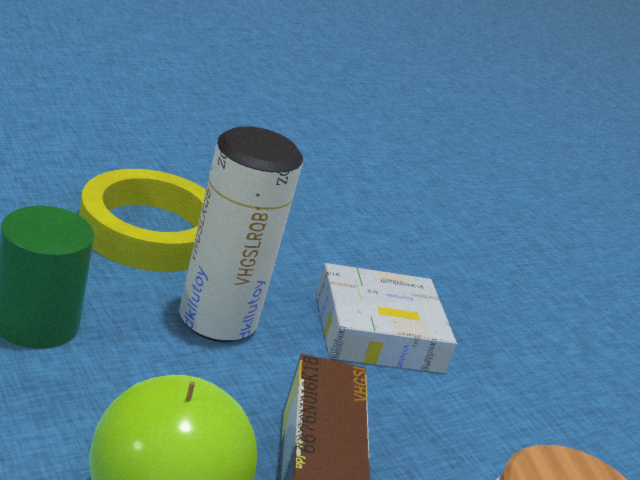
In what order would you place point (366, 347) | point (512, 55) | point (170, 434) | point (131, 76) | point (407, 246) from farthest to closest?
point (512, 55)
point (131, 76)
point (407, 246)
point (366, 347)
point (170, 434)

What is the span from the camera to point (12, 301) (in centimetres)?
54.9

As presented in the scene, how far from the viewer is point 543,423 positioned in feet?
2.069

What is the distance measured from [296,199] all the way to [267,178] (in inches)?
10.24

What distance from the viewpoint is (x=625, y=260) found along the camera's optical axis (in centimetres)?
87.6

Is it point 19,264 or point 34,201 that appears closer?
point 19,264

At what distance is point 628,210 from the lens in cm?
98.0

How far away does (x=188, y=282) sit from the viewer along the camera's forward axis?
0.607 metres

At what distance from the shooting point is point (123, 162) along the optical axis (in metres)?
0.789

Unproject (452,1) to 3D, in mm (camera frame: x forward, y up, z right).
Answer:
(1536, 386, 215)

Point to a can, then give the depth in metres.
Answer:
[239, 232], 0.570 metres

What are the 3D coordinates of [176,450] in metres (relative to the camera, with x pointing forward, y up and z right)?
(0.429, -0.095, -0.065)

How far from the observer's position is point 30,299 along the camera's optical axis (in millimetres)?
545

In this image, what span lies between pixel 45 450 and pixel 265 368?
0.155 meters

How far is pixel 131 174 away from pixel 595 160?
58.1 cm

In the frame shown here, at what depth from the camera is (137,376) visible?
22.31 inches

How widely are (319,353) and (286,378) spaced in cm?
4.0

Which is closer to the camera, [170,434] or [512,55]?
[170,434]
